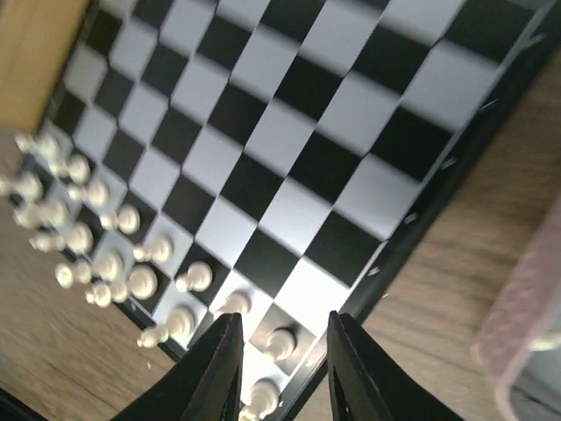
How far off is the board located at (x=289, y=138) from the hand's fingertips? (in m) About 0.122 m.
How far is the white pawn located at (x=197, y=280) from the end effector fingertips? (in m) About 0.119 m.
